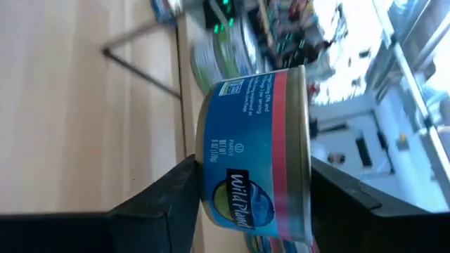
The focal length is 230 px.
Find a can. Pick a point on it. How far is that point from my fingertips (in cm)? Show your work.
Where the fingertips would meet: at (245, 165), depth ≈ 10.9 cm
Can: at (254, 159), depth ≈ 8.3 cm
Ahead = object depth − fingertip depth = 8.3 − 10.9 = -2.6 cm
Right of the fingertips ≈ 0.1 cm
Down from the fingertips ≈ -0.7 cm
Distance = √(ahead² + right² + down²) = √((-2.6)² + 0.1² + (-0.7)²) = 2.7 cm
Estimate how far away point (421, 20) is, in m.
3.07
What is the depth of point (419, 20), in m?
3.10
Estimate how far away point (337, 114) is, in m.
3.77
